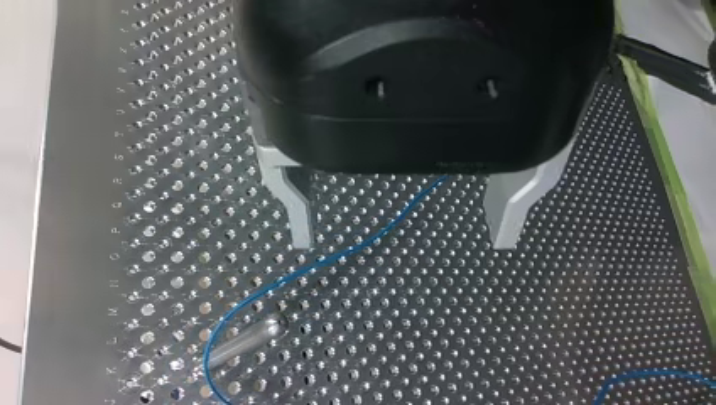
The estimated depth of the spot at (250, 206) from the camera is 43.9 cm.
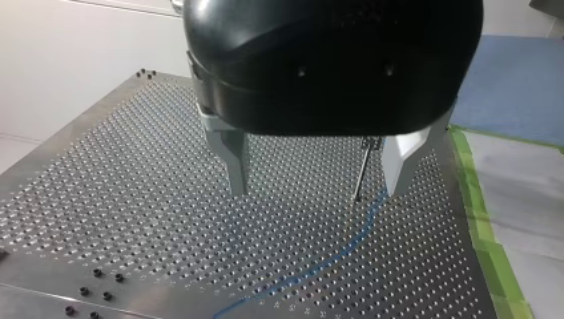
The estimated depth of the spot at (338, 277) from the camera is 57.3 cm.
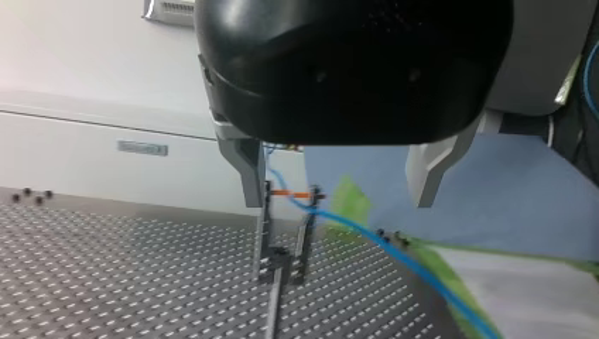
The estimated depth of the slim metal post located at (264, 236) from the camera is 25.2 cm.
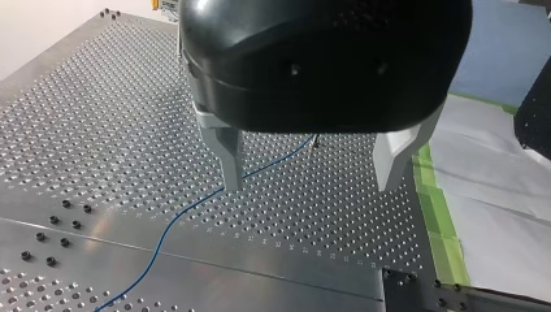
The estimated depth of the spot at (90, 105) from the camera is 72.3 cm.
